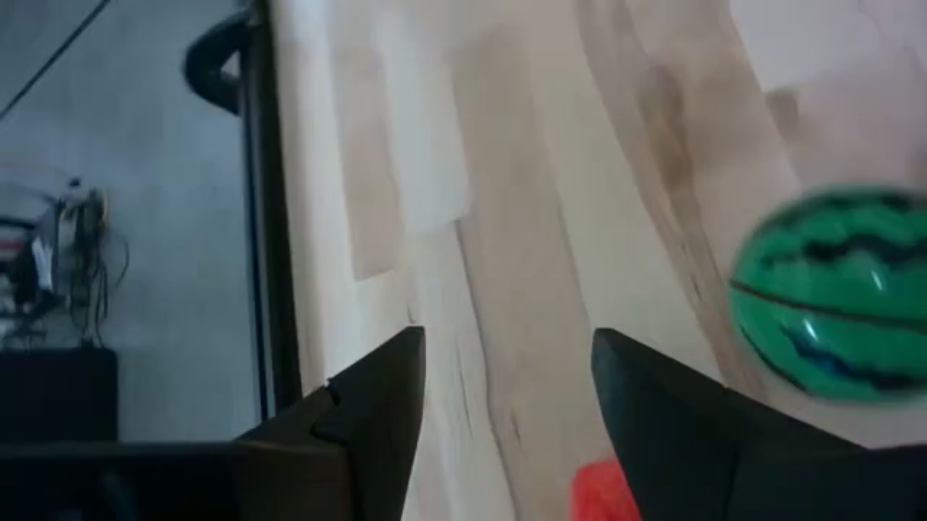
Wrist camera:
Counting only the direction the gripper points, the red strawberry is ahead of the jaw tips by 1.1 inches.
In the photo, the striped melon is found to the right of the gripper.
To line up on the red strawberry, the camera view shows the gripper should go down.
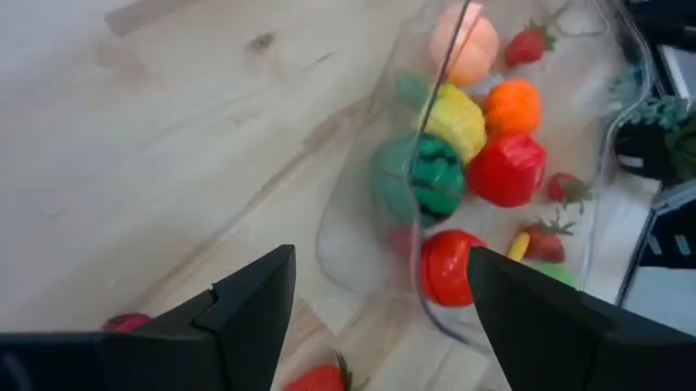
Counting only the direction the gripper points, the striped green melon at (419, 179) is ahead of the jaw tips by 3.9 inches.
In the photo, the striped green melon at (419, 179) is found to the right of the gripper.
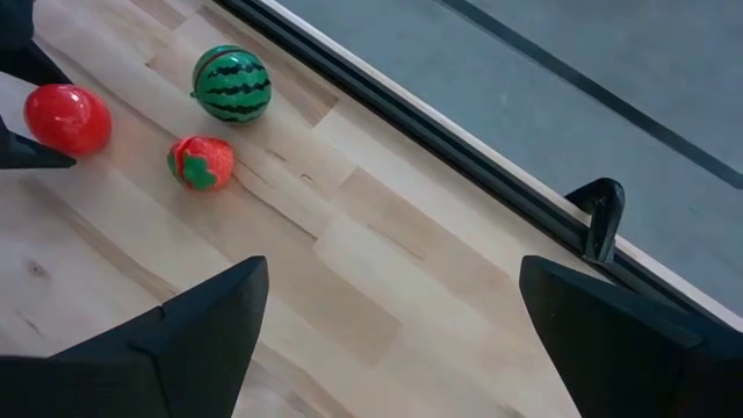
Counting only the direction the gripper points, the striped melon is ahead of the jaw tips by 8.5 inches.
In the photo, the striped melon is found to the left of the gripper.
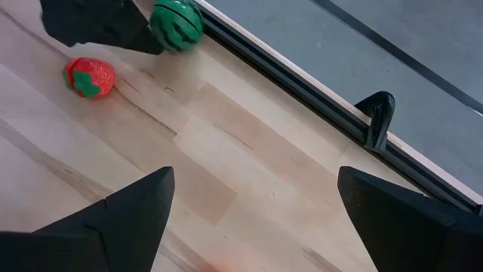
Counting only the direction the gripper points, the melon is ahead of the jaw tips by 7.6 inches.
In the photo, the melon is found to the left of the gripper.
